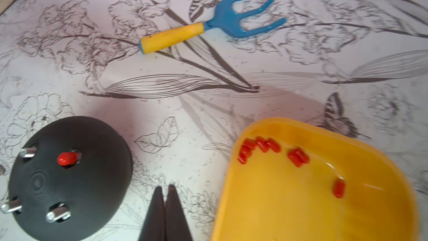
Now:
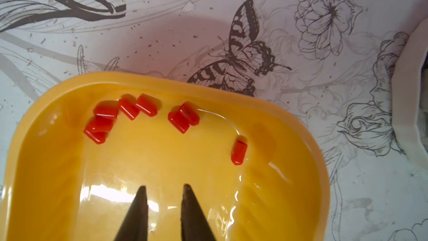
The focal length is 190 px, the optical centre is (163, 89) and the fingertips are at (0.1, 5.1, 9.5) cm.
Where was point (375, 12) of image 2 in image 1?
[426, 110]
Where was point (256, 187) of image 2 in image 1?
[356, 214]
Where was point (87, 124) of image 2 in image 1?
[239, 150]
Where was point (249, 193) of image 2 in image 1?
[351, 221]
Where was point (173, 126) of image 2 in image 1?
[291, 161]
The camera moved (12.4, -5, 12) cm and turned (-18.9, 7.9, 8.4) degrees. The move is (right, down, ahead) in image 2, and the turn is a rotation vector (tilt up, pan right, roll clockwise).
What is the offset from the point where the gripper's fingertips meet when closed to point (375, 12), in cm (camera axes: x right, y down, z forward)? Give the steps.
Same point in image 1: (426, 110)
Lens distortion: small
With the camera's turn undone = (426, 110) rotated by (18.9, -7.9, -8.4) degrees = (367, 15)
Parallax in x = 367 − 375 = -8 px, too small to triangulate
Depth ≈ 16.0 cm
Right of the camera ≈ 17.9 cm
Down from the camera ≈ -6.0 cm
From the fingertips = (right, down, depth) − fingertips = (17.9, -6.0, 16.0) − (0.1, 5.1, 9.5) = (17.8, -11.1, 6.5) cm
Between the fingers? no
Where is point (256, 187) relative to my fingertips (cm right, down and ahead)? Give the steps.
Same point in image 1: (356, 214)
Lens distortion: small
With the camera's turn undone = (356, 214) rotated by (18.9, -7.9, -8.4) degrees = (300, 109)
Parallax in y = 109 − 187 = -78 px
Pixels from centre = 109 − 89 = 20 px
Depth = (focal length × move down − pixels from centre × move ahead) / parallax = (190 × (-5) − 20 × 12) / (-78) = (-950 − 240) / (-78) = -1190 / (-78) = 15.3 cm
Right of the camera ≈ 7.5 cm
Down from the camera ≈ 7.4 cm
From the fingertips = (right, down, depth) − fingertips = (7.5, 7.4, 15.3) − (0.1, 5.1, 9.5) = (7.4, 2.3, 5.8) cm
Between the fingers? no
